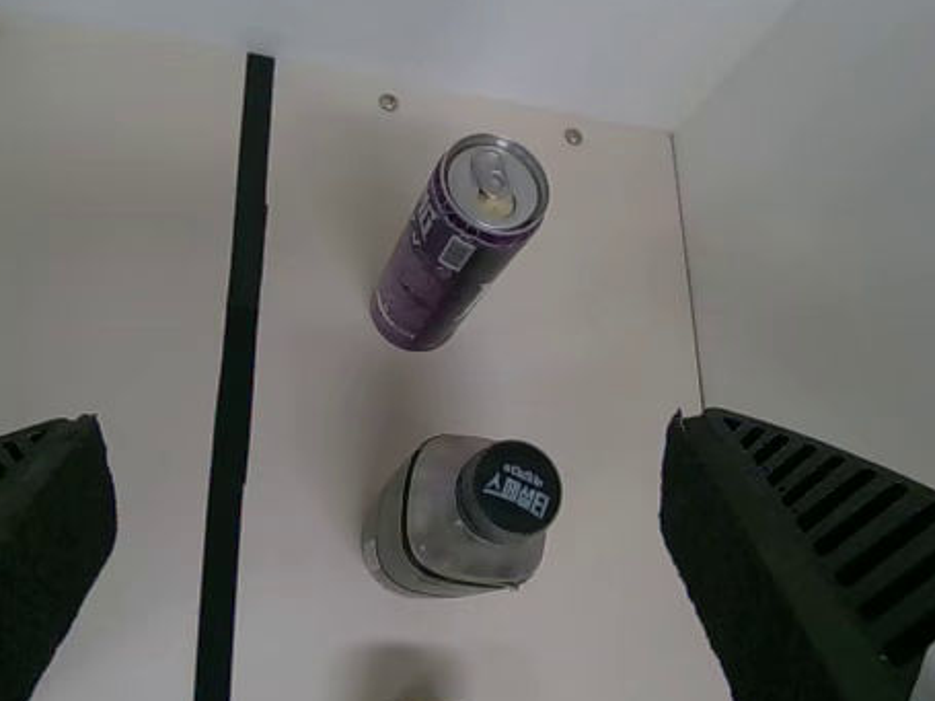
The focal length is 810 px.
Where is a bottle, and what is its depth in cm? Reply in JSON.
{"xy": [459, 519], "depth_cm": 33.1}
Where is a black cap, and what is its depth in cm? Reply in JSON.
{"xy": [510, 486], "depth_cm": 31.8}
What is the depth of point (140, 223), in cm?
48.3
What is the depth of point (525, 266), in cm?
55.2
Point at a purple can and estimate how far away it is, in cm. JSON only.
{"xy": [481, 204], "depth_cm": 37.7}
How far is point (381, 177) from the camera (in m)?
0.542
